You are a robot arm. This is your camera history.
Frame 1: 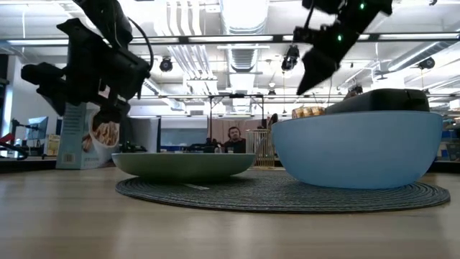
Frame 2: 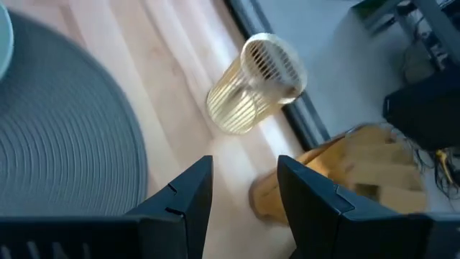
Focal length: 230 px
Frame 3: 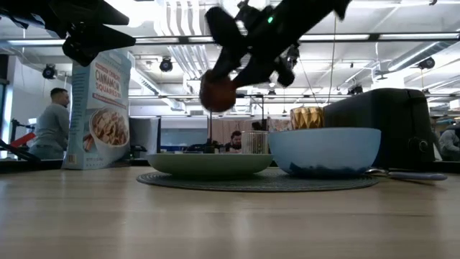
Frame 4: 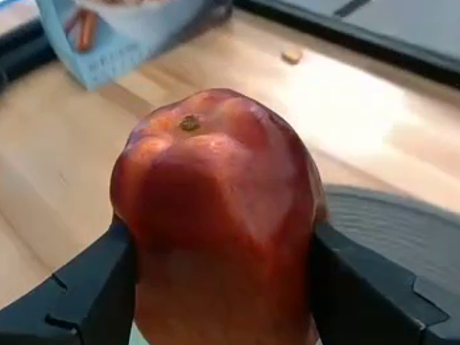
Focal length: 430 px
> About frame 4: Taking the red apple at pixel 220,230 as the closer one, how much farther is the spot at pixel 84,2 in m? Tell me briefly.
Looks like 0.283 metres.
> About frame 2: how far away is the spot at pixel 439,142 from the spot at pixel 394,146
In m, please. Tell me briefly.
Around 2.579 metres.
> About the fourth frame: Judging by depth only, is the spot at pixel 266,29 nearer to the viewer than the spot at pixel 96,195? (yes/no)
No
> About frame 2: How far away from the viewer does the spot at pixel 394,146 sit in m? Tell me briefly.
Its depth is about 0.205 metres.
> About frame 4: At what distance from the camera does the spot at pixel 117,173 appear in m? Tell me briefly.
That's 0.098 metres.
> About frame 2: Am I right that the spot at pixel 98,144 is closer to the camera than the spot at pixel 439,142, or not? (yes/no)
Yes
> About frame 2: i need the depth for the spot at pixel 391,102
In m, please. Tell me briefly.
Approximately 2.267 metres.
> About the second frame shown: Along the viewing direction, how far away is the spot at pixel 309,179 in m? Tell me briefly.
Around 0.083 metres.
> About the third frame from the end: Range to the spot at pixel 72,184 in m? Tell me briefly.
Estimated at 0.228 metres.
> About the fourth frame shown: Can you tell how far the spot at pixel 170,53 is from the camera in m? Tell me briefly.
0.463 metres or so.
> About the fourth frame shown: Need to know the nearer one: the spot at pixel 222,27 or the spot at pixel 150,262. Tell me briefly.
The closer one is the spot at pixel 150,262.
